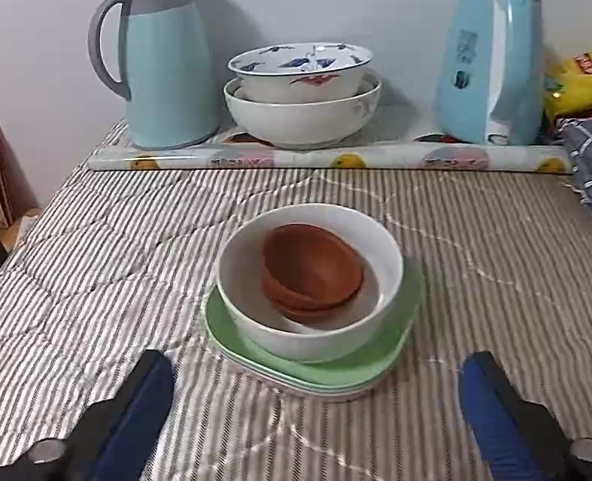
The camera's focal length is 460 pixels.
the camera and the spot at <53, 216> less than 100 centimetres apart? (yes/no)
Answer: yes
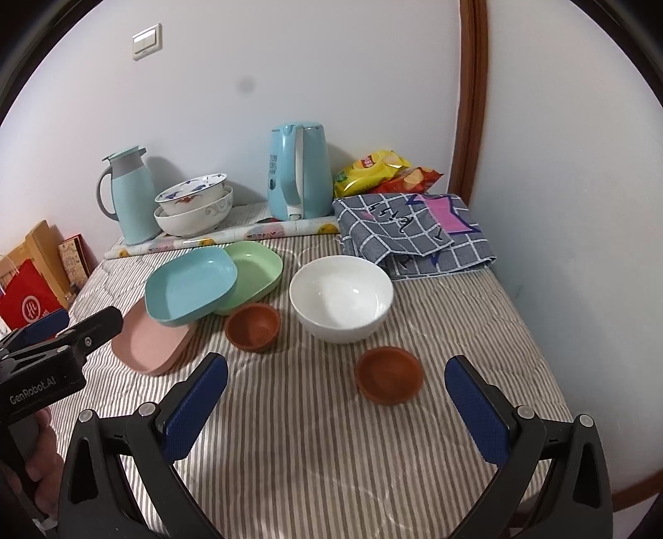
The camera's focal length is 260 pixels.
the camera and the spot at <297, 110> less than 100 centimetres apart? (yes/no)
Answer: yes
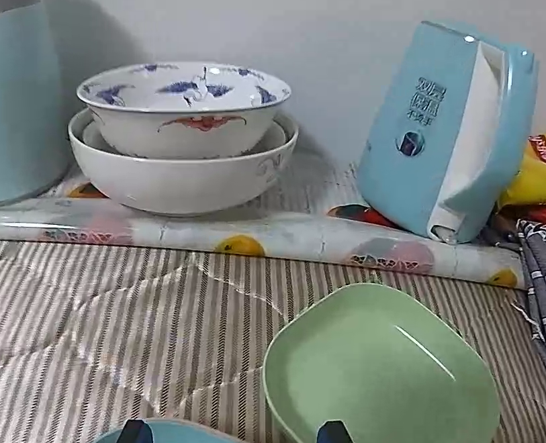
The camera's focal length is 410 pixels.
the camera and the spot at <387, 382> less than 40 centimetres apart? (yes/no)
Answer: yes
